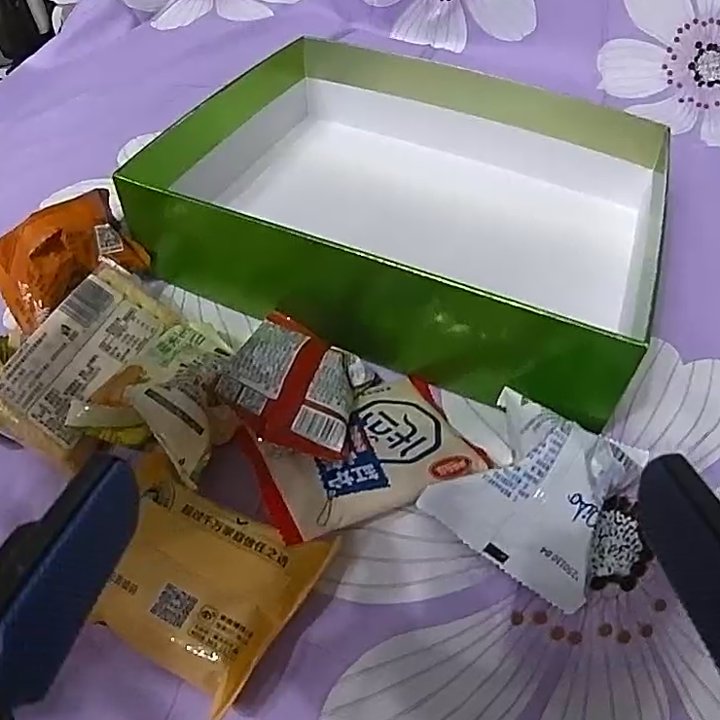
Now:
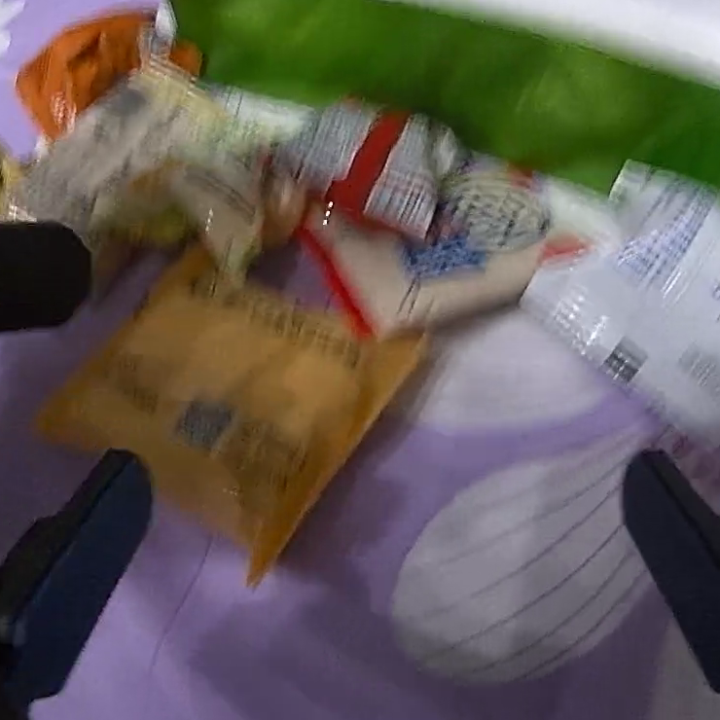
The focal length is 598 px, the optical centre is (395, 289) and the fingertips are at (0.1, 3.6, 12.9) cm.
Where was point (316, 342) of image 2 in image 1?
[255, 545]
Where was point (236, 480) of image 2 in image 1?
[201, 647]
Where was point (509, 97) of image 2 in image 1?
[414, 315]
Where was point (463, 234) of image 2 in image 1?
[370, 447]
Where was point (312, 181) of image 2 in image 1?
[248, 408]
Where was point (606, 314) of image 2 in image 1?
[482, 518]
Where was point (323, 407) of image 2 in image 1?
[262, 594]
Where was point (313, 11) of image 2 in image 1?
[247, 231]
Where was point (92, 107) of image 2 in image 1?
[57, 306]
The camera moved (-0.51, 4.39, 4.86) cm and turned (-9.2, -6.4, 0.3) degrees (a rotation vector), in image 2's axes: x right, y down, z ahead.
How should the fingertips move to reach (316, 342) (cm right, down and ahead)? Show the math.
In image 1: (255, 545)
Lens distortion: too large to triangulate
Depth ≈ 16.2 cm
Right of the camera = (x − centre x) × depth ÷ focal length = (316 − 395) × 16.2 ÷ 598 = -2.1 cm
Down from the camera = (y − centre y) × depth ÷ focal length = (342 − 289) × 16.2 ÷ 598 = 1.4 cm
From the fingertips = (right, down, depth) − fingertips = (-2.1, 1.4, 16.2) − (0.1, 3.6, 12.9) = (-2.2, -2.2, 3.3) cm
If I closed now, would that point be between the fingertips? no
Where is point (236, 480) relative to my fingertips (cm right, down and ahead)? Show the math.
In image 1: (201, 647)
Lens distortion: too large to triangulate
Depth ≈ 13.9 cm
Right of the camera ≈ -3.9 cm
Down from the camera ≈ 4.7 cm
From the fingertips = (right, down, depth) − fingertips = (-3.9, 4.7, 13.9) − (0.1, 3.6, 12.9) = (-4.0, 1.1, 1.0) cm
If I closed now, would that point be between the fingertips? maybe
